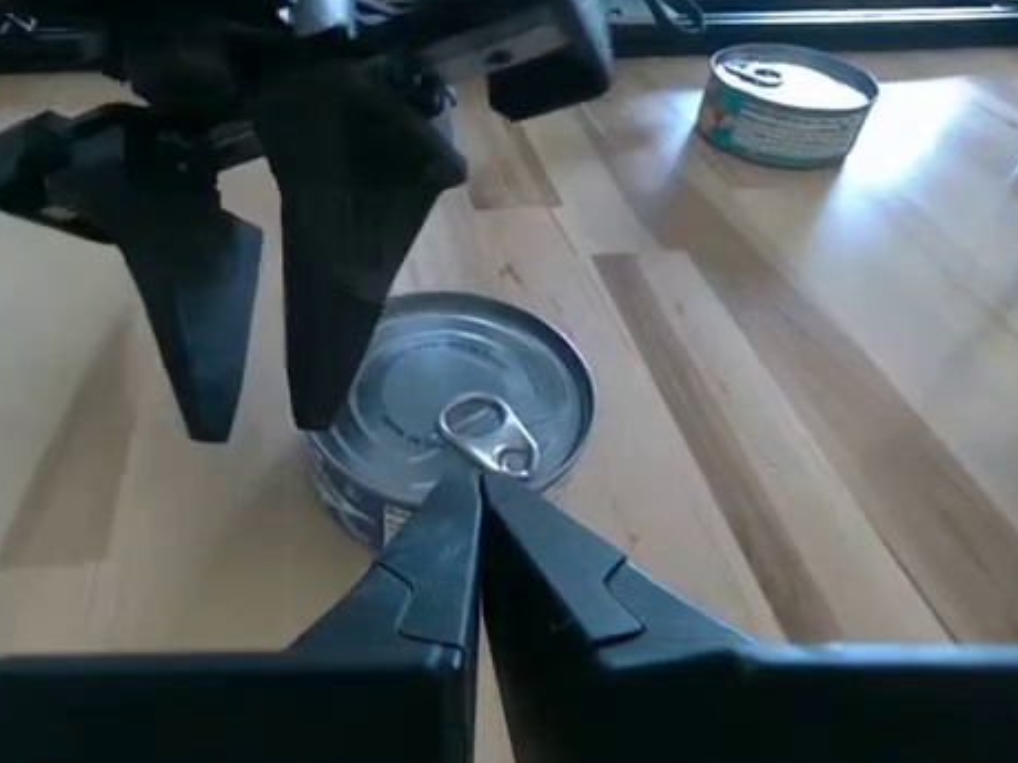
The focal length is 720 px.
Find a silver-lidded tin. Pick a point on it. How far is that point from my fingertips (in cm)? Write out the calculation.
Where the fingertips would meet: pixel (488, 502), depth ~ 10.9 cm
Silver-lidded tin: pixel (790, 98), depth ~ 36.4 cm
Ahead = object depth - fingertip depth = 36.4 - 10.9 = 25.5 cm
Right of the fingertips ~ 17.9 cm
Down from the fingertips ~ -16.2 cm
Distance = sqrt(ahead**2 + right**2 + down**2) = sqrt(25.5**2 + 17.9**2 + (-16.2)**2) = 35.1 cm
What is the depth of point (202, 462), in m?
0.227
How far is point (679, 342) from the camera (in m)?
0.275
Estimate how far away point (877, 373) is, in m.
0.266
